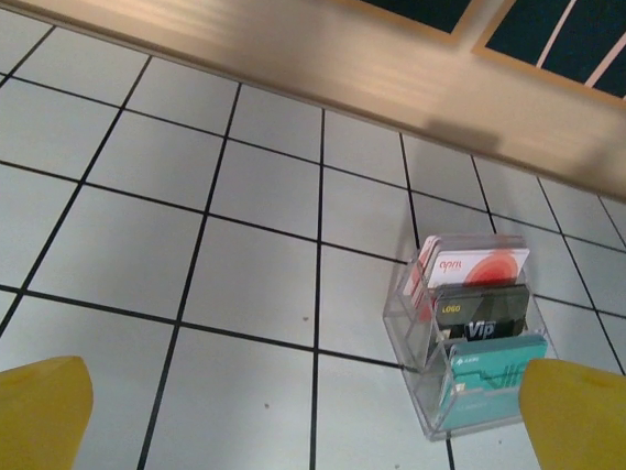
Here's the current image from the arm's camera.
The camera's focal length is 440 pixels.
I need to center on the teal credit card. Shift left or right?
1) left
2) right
2) right
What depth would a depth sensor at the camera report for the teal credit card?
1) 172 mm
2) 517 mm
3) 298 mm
3) 298 mm
